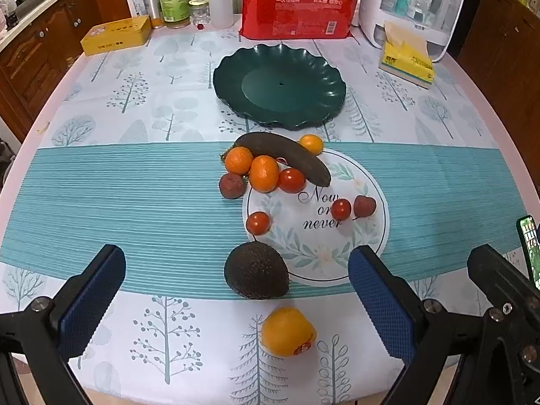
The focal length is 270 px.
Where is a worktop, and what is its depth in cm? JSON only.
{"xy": [130, 190], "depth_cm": 36.3}
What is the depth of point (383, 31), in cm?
53.3
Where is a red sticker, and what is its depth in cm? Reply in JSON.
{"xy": [303, 347], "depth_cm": 21.1}
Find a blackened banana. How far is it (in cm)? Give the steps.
Pixel: (285, 157)
Endpoints: (240, 135), (330, 173)
Span in the image = √((330 - 240)² + (173 - 135)²) = 98 px
Actual span ≈ 13.5 cm
Depth = focal length · actual span / span in the image = 270 · 13.5 / 98 = 37.2 cm
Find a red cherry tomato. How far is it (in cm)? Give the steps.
Pixel: (291, 179)
Endpoints: (278, 179), (305, 182)
Span in the image = √((305 - 278)² + (182 - 179)²) = 27 px
Actual span ≈ 3.6 cm
Depth = focal length · actual span / span in the image = 270 · 3.6 / 27 = 36.0 cm
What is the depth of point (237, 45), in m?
0.579
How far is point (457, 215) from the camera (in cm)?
31.5
